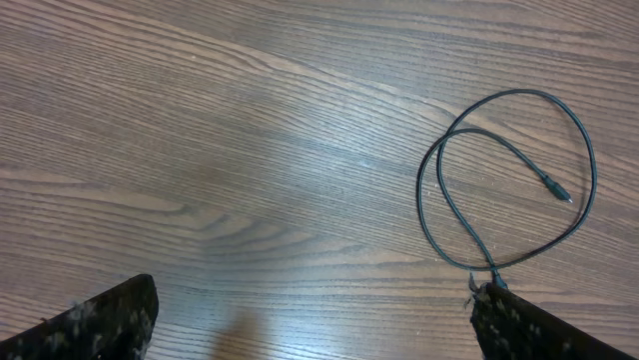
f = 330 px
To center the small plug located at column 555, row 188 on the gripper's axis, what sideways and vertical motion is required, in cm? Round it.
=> Right 26 cm, down 9 cm.
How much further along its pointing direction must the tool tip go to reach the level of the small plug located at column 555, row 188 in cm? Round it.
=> 24 cm.
